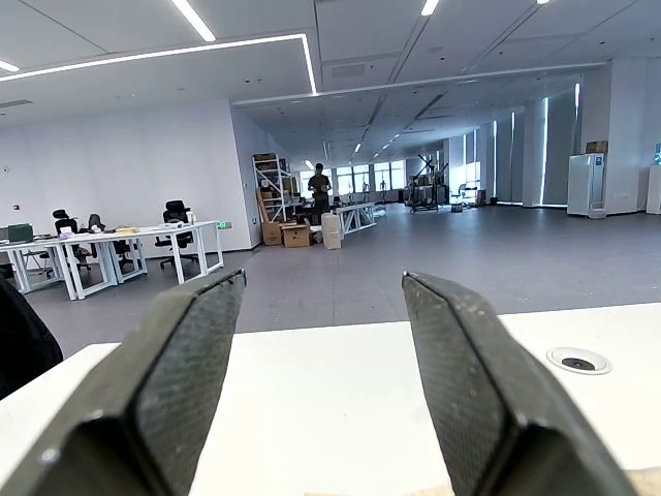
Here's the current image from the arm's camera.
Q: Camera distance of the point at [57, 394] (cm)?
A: 38.7 centimetres
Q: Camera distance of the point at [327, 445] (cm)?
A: 27.1 centimetres
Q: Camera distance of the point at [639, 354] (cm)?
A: 34.9 centimetres
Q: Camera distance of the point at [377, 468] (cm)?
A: 24.4 centimetres
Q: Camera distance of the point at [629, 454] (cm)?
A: 23.1 centimetres
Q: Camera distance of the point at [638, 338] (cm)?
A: 38.2 centimetres
